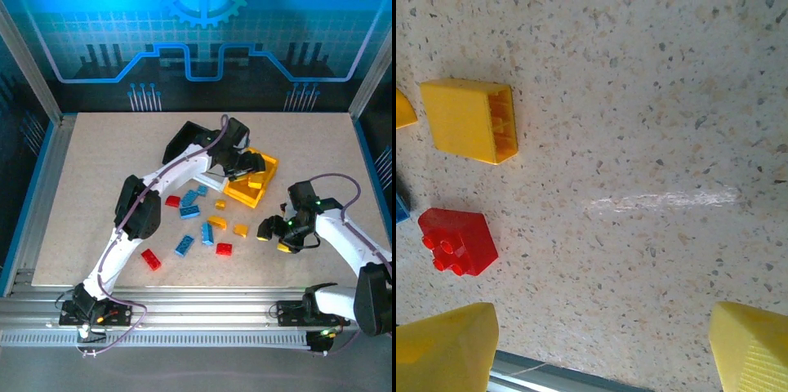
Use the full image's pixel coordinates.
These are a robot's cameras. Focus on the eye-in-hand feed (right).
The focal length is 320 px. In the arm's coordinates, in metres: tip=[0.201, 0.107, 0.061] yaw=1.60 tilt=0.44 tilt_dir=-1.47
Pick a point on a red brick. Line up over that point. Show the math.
Red brick: at (459, 240)
Going straight down, the gripper lands at: (657, 225)
Error right in the image ≈ -0.104 m
Error up in the image ≈ -0.027 m
Image right, in the arm's axes = (cos(yaw), sin(yaw)) = (cos(1.60), sin(1.60)) = (-0.029, 1.000)
Image up, in the arm's axes = (-sin(yaw), cos(yaw)) = (-1.000, -0.029)
Move = error right × image right + error up × image up = -0.104 × (-0.029, 1.000) + (-0.027) × (-1.000, -0.029) = (0.030, -0.103) m
New position = tip + move = (0.201, 0.107) + (0.030, -0.103) = (0.231, 0.004) m
Distance to move = √(0.030² + (-0.103)²) = 0.107 m
Lined up before the move (within 0.02 m)? 0.107 ≥ 0.02, so no
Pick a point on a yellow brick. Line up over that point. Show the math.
Yellow brick: at (470, 120)
Going straight down, the gripper lands at: (657, 225)
Error right in the image ≈ -0.079 m
Error up in the image ≈ 0.041 m
Image right, in the arm's axes = (cos(yaw), sin(yaw)) = (cos(1.60), sin(1.60)) = (-0.029, 1.000)
Image up, in the arm's axes = (-sin(yaw), cos(yaw)) = (-1.000, -0.029)
Move = error right × image right + error up × image up = -0.079 × (-0.029, 1.000) + 0.041 × (-1.000, -0.029) = (-0.039, -0.080) m
New position = tip + move = (0.201, 0.107) + (-0.039, -0.080) = (0.162, 0.027) m
Distance to move = √((-0.039)² + (-0.080)²) = 0.089 m
Lined up before the move (within 0.02 m)? 0.089 ≥ 0.02, so no
